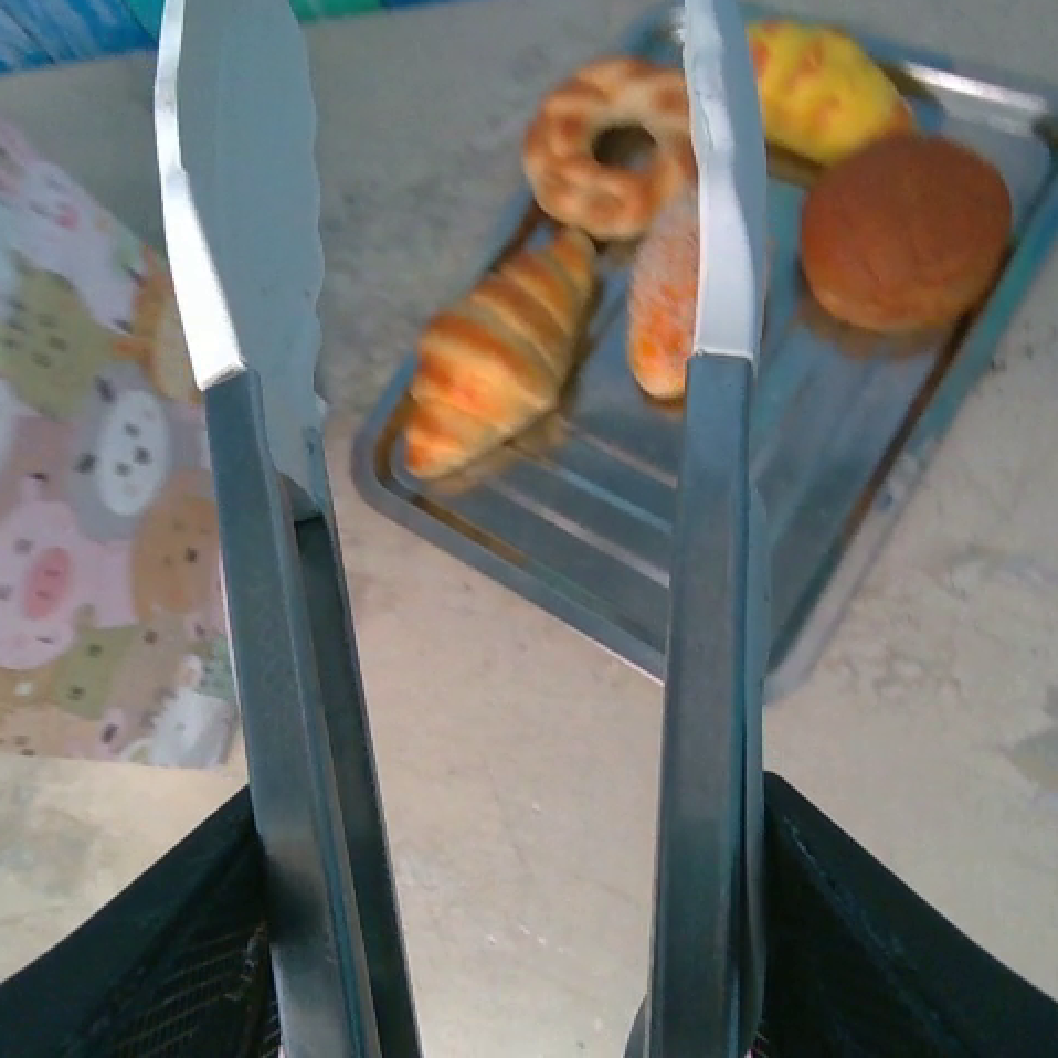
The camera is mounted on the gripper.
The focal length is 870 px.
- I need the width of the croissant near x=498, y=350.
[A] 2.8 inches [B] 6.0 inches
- A
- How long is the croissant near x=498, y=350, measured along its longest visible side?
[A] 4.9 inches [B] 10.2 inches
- A
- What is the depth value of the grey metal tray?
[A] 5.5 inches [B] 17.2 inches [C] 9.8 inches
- B
